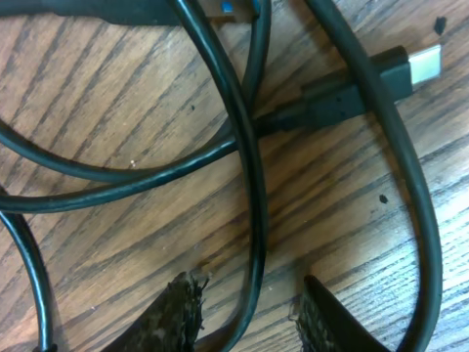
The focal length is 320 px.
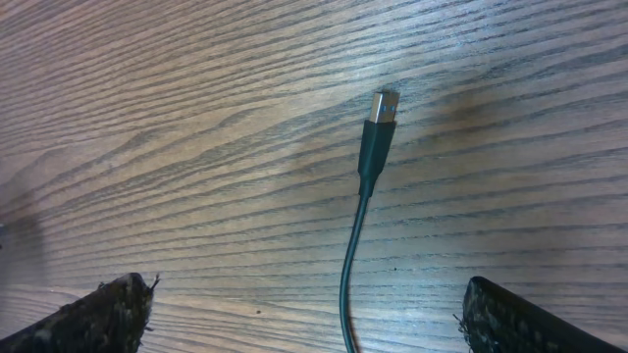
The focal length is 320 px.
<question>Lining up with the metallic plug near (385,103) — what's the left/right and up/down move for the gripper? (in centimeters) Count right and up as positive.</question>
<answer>3.1, 4.3</answer>
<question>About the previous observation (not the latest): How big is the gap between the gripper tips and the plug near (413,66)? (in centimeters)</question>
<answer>7.3</answer>
